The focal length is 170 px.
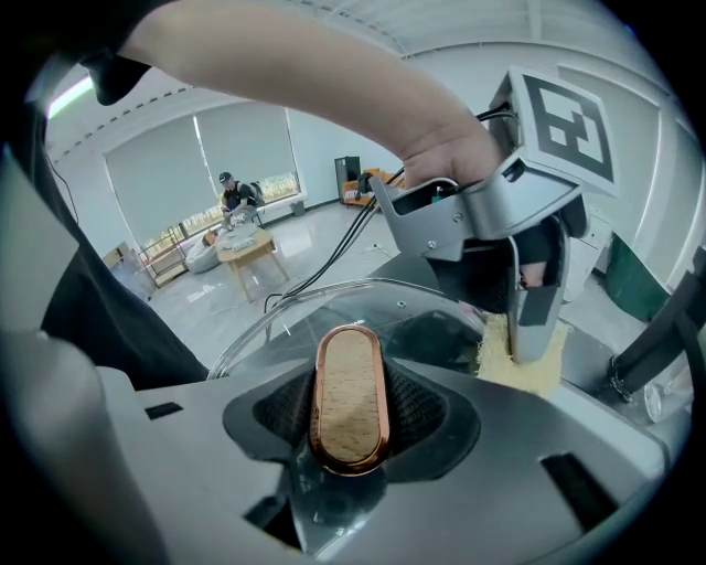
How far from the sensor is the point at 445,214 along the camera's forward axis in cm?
8.4

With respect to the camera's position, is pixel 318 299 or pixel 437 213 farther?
pixel 318 299

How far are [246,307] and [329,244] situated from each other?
1227mm

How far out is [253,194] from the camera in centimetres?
247.6

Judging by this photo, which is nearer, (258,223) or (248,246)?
(248,246)

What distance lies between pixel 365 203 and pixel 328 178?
4.959 feet

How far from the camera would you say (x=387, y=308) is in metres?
0.199

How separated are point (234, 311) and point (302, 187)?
3179 millimetres

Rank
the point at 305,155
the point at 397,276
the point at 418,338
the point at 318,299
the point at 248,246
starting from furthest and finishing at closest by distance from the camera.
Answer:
the point at 305,155 > the point at 248,246 > the point at 397,276 > the point at 318,299 > the point at 418,338

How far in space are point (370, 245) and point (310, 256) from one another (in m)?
0.721

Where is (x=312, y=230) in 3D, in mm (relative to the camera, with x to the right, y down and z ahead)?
(-635, -806, 2605)

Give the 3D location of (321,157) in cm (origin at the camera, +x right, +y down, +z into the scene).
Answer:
(-70.0, -282.7, 331.5)

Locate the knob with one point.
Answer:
(350,404)

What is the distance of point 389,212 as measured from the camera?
104 mm

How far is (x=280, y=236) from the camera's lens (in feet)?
8.514

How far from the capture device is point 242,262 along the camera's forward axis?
122.7 centimetres

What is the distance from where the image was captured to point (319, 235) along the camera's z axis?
2402 mm

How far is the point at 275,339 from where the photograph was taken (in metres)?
0.184
